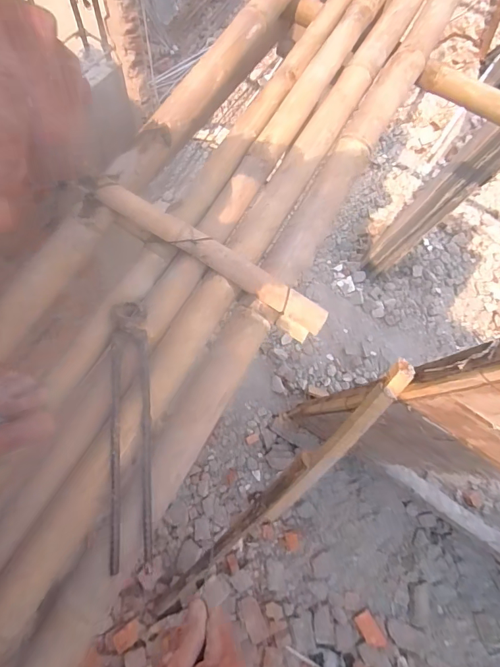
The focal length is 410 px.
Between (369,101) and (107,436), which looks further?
(369,101)

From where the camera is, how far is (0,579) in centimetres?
49.6

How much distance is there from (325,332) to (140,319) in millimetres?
2129

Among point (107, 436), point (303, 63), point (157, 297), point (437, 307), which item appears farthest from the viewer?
point (437, 307)

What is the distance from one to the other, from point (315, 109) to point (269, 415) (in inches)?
78.91

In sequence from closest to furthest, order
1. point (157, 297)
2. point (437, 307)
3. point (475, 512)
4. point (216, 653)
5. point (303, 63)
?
point (216, 653) → point (157, 297) → point (303, 63) → point (475, 512) → point (437, 307)

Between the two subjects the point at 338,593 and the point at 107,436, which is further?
the point at 338,593

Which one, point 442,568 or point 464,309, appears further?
point 464,309

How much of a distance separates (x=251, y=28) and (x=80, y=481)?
759mm

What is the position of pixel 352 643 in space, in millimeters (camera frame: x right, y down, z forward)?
(456, 1410, 2306)

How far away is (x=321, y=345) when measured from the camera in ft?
8.522

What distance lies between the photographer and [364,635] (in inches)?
91.22

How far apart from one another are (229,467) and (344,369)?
85.9cm

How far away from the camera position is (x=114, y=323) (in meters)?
0.540

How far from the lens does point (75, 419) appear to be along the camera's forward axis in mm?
525

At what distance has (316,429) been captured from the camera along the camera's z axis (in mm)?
2442

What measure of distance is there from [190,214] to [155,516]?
39.7cm

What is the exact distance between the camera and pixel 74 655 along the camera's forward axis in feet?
1.575

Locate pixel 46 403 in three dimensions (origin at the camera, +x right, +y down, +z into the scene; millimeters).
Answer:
(-256, 81, 514)

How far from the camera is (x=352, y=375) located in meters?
2.546

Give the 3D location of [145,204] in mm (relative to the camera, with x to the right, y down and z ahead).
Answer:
(-155, -192, 565)

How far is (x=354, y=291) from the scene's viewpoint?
2668mm

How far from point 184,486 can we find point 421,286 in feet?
6.002
